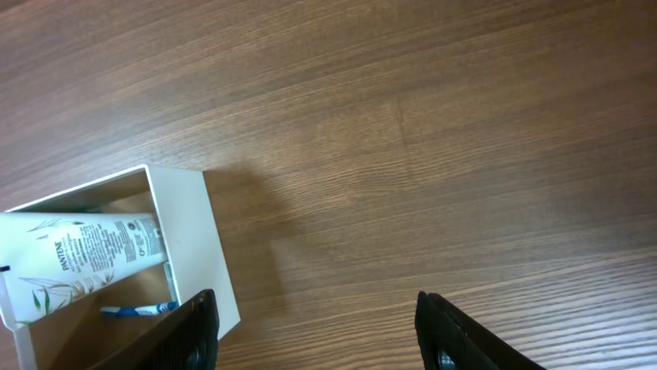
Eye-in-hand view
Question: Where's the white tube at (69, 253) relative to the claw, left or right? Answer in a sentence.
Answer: The white tube at (69, 253) lies to the gripper's left.

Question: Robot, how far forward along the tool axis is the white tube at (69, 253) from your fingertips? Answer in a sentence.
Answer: In the pointing direction, the distance still to close between the jaws and the white tube at (69, 253) is 12.4 cm.

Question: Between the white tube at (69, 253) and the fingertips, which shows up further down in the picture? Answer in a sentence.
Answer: The fingertips are further down in the picture.

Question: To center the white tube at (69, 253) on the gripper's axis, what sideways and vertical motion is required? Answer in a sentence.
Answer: To center the white tube at (69, 253) on the tool axis, the gripper moves 18.6 cm to the left and 7.4 cm down.

